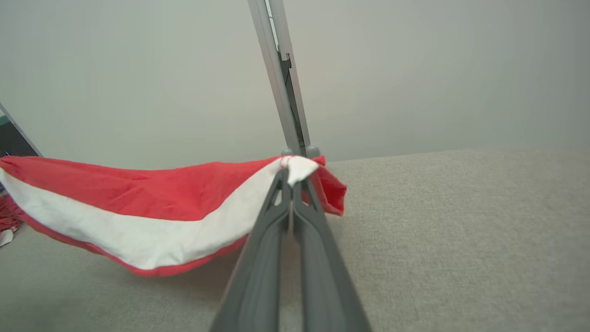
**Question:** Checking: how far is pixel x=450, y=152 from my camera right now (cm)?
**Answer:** Roughly 33.8cm.

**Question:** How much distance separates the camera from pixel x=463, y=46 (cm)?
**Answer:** Roughly 48.3cm.

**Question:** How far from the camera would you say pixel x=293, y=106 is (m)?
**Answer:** Roughly 0.632m.

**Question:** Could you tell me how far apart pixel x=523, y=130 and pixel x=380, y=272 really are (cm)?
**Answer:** Roughly 65.3cm.

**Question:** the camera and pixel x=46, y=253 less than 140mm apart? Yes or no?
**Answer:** No.

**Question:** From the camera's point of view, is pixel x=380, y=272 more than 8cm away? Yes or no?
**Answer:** Yes.

